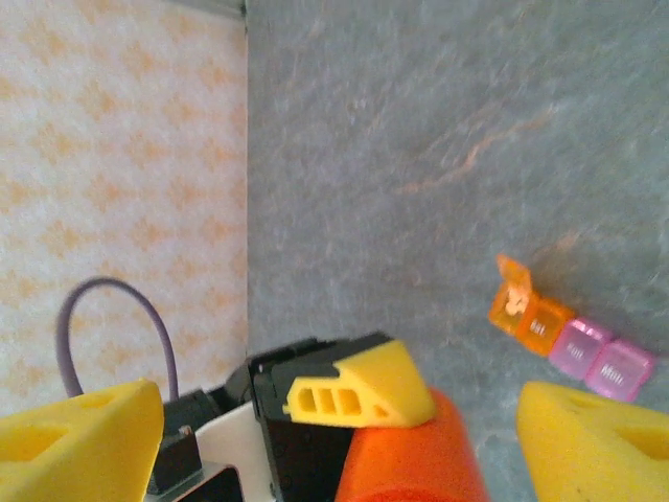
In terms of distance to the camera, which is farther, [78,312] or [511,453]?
[78,312]

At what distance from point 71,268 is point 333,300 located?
43.0 centimetres

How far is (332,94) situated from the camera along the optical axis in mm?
523

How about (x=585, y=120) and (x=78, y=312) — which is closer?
(x=585, y=120)

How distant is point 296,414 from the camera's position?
175 mm

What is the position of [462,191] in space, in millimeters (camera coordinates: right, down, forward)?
(118, -53, 389)

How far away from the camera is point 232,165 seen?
78.7 centimetres

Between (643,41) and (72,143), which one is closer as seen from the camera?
(643,41)

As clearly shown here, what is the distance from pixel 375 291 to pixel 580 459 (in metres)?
0.422

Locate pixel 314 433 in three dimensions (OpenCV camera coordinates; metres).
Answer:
(-0.012, 0.093, 0.205)

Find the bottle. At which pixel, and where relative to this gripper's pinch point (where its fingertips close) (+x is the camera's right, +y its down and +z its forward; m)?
(418, 460), offset (0.024, 0.030, 0.030)

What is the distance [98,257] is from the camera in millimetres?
667

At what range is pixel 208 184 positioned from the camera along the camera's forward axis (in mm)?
765

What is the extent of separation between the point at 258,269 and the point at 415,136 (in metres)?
0.397

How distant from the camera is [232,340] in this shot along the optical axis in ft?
2.775

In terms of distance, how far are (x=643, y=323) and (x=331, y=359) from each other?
0.246m

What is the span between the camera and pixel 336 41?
0.510m

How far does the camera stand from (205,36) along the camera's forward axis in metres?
0.717
